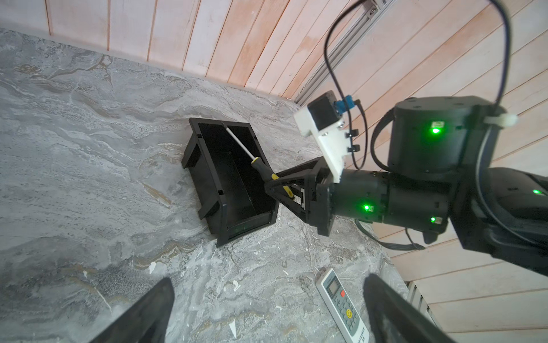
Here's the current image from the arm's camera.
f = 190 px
How far in front of the end effector tip, along its axis, is the small black plastic rectangular bin located at x=238, y=209?
A: 0.592 m B: 0.365 m C: 0.961 m D: 0.225 m
D
Is the small black plastic rectangular bin located at x=238, y=209 left or right of the robot hand?
A: left B: right
A
Tell me the along-axis distance from the gripper's tips to the screwdriver located at x=267, y=174.
A: 0.104 m B: 0.191 m
B
Does the extended centerline of the gripper come within 0.02 m of the screwdriver located at x=267, y=174?
A: Yes B: No
B
